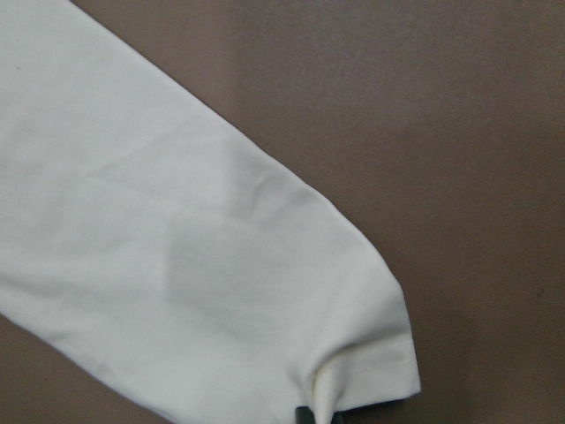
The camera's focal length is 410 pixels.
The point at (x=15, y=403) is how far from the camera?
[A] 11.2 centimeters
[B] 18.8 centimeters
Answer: B
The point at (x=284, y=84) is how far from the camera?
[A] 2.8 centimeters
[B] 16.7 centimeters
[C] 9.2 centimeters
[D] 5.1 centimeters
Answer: B
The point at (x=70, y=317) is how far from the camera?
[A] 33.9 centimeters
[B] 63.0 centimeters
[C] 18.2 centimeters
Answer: C
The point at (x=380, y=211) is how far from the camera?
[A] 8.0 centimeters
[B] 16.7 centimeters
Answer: B
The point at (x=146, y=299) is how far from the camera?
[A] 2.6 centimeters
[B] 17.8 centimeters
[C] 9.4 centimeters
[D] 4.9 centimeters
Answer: B
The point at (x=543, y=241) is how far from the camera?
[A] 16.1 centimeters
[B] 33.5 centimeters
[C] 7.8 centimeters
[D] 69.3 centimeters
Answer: A
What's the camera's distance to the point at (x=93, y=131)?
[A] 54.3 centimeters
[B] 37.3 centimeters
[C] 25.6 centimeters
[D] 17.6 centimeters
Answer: D
